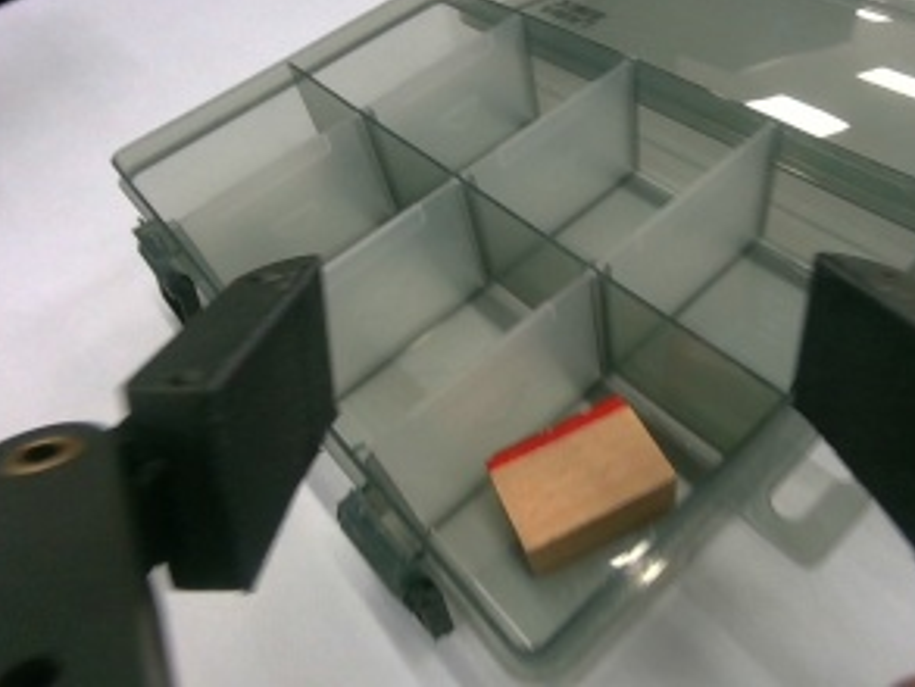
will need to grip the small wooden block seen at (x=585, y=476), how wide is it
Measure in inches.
Best guess: 1.3 in.
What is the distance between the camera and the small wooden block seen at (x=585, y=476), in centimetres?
14.3 cm, roughly.
